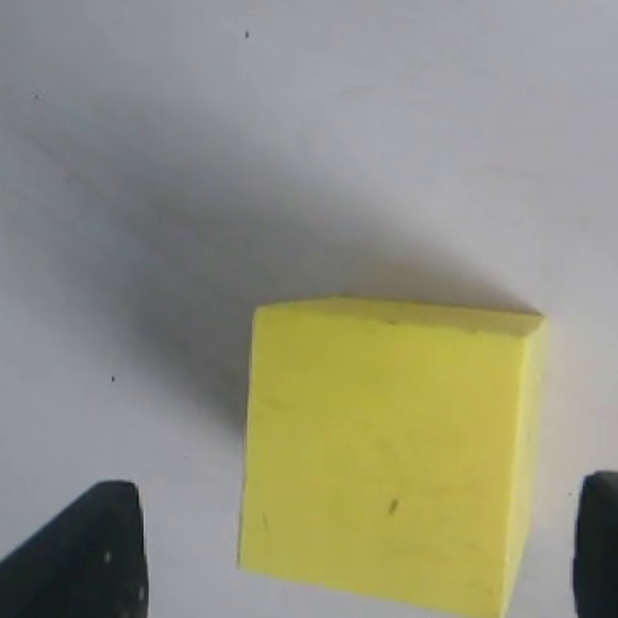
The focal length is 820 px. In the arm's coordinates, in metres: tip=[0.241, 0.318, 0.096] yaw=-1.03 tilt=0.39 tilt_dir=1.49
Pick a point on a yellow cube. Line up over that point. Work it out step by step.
Yellow cube: pixel (391, 453)
Going straight down, the gripper lands at: (435, 438)
Gap right in the image ~ -0.009 m
Gap up in the image ~ -0.004 m
Image right, in the arm's axes = (cos(yaw), sin(yaw)) = (cos(-1.03), sin(-1.03)) = (0.515, -0.857)
Image up, in the arm's axes = (-sin(yaw), cos(yaw)) = (0.857, 0.515)
Move = gap right * image right + gap up * image up = -0.009 * (0.515, -0.857) + (-0.004) * (0.857, 0.515) = (-0.008, 0.006) m
Target = tip + move = (0.241, 0.318) + (-0.008, 0.006) = (0.233, 0.324) m
Length of the move = sqrt((-0.008)**2 + 0.006**2) = 0.010 m
Lined up before moving (within 0.02 m)? 0.010 < 0.02, so yes
